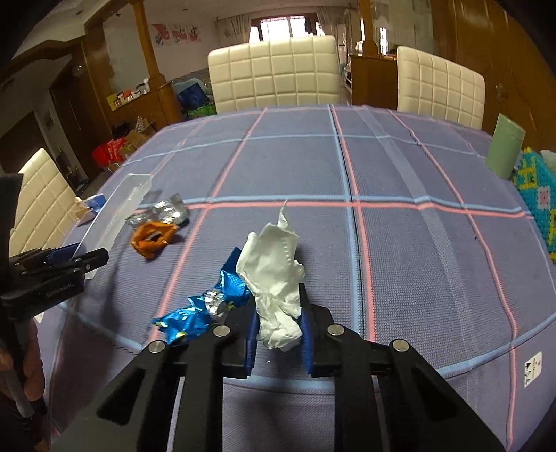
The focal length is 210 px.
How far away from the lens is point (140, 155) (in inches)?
15.84

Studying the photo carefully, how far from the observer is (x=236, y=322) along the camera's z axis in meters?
0.086

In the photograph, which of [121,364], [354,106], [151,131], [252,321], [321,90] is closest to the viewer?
[252,321]

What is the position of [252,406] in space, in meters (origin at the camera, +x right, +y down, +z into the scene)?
(-0.016, 0.106, 0.102)

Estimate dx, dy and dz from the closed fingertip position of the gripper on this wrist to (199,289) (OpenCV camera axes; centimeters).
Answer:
(-6.5, 0.7, 3.4)

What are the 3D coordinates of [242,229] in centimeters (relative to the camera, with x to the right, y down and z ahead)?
(-3.3, -0.6, 20.1)

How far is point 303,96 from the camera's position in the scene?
0.535 metres

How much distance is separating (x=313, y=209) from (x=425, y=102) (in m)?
0.670

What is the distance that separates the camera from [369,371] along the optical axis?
53mm

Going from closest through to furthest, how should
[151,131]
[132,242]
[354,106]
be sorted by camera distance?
[132,242] < [354,106] < [151,131]

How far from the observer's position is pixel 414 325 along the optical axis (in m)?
0.120

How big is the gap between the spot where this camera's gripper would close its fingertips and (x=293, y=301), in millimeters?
18

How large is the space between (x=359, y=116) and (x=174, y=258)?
42.3cm

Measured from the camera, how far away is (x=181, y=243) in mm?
200

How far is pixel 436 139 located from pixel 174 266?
0.471m

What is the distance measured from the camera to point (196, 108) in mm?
2214

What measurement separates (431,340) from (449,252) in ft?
0.289

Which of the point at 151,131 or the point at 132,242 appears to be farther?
the point at 151,131

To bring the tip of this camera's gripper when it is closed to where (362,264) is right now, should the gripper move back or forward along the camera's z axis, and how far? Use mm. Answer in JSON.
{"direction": "forward", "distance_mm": 32}

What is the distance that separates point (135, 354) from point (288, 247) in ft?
0.503

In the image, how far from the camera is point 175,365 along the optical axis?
6.2cm

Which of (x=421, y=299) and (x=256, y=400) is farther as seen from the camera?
(x=421, y=299)

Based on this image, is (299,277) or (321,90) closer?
(299,277)

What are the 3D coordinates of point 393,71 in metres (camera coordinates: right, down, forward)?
(0.965, -1.367, 1.177)

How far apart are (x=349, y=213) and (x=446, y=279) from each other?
0.112 meters

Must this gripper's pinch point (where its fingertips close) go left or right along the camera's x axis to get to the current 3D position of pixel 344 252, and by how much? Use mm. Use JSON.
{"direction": "right", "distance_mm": 54}

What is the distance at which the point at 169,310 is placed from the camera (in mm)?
153
